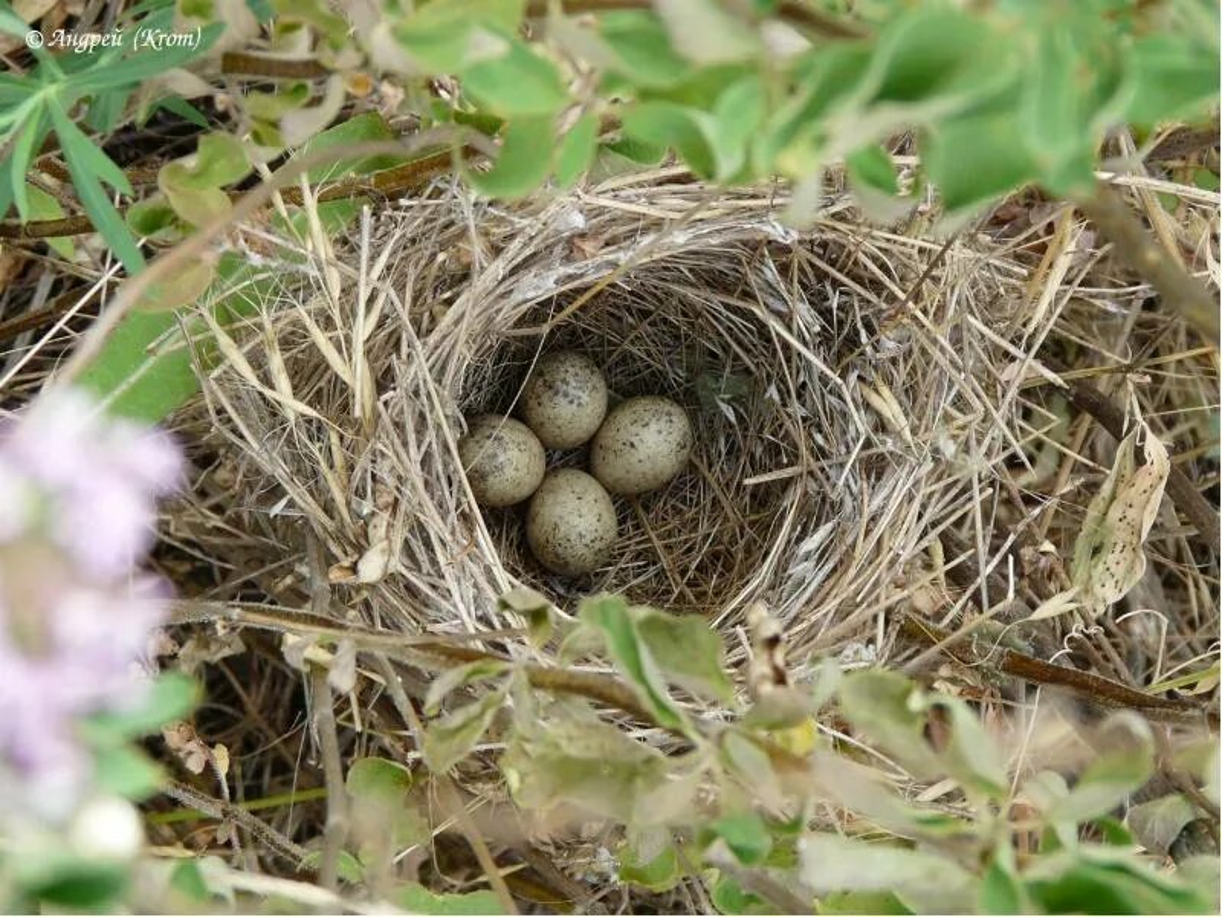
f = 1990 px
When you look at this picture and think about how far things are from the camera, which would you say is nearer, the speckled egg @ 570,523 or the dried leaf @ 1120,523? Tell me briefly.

The dried leaf is closest.

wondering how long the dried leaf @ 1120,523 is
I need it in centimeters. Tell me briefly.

Maybe 3.2 cm.

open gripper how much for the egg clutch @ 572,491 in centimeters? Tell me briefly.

About 4.0 cm.

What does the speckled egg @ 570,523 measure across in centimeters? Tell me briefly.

Maybe 1.8 cm.

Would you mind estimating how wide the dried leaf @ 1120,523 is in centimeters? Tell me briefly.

I'd estimate 1.1 cm.

